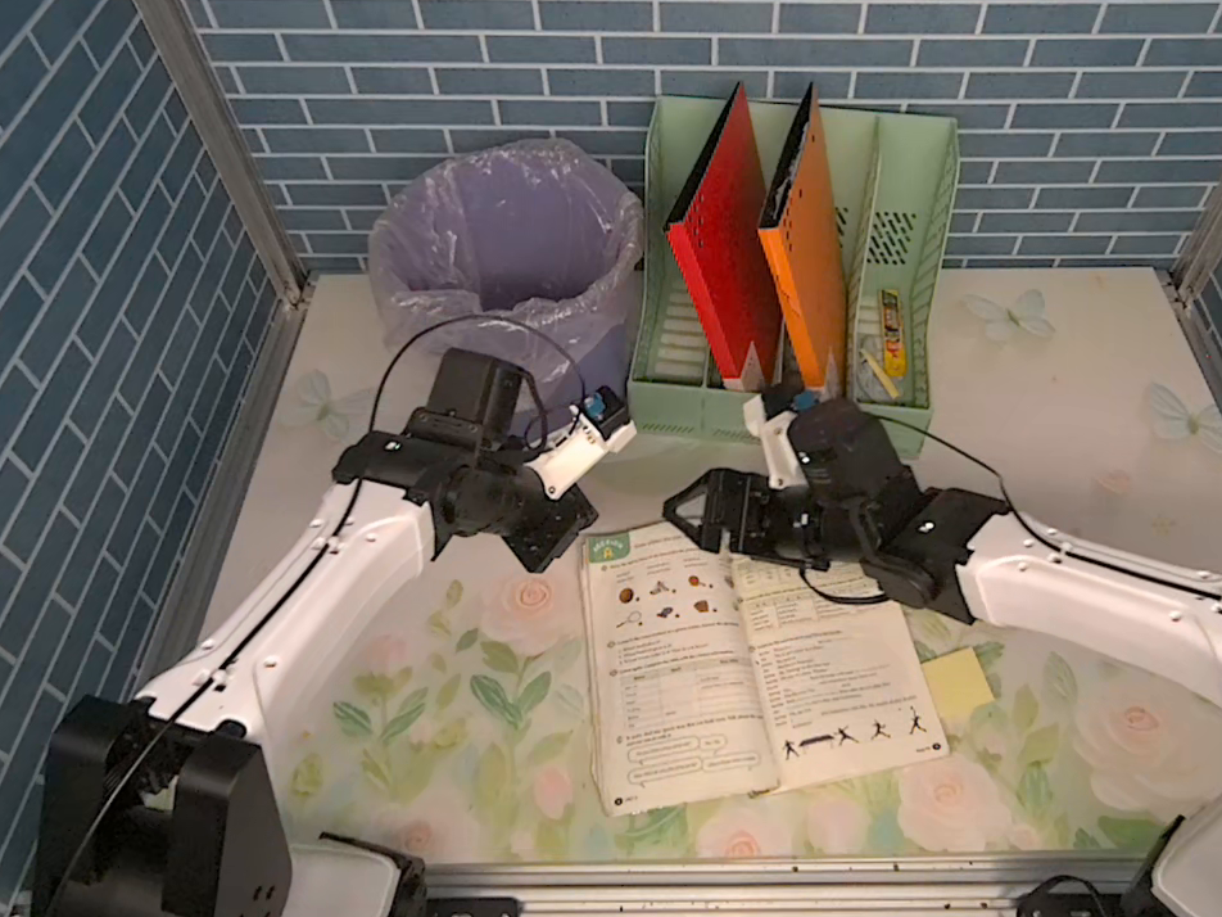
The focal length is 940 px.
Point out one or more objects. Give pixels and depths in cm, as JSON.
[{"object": "purple trash bin", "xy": [528, 248], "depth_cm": 101.3}, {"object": "pens in organizer", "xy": [891, 303], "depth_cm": 119.0}, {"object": "red folder", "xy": [723, 236], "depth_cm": 87.3}, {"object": "orange folder", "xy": [800, 235], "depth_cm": 89.0}]
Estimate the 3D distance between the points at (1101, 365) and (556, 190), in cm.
69.7
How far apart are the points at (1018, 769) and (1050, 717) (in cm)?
6.1
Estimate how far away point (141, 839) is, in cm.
44.0
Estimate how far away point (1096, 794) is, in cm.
83.4
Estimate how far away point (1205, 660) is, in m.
0.485
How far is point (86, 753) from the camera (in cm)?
41.5
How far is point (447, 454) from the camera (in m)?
0.609
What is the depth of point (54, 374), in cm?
81.3
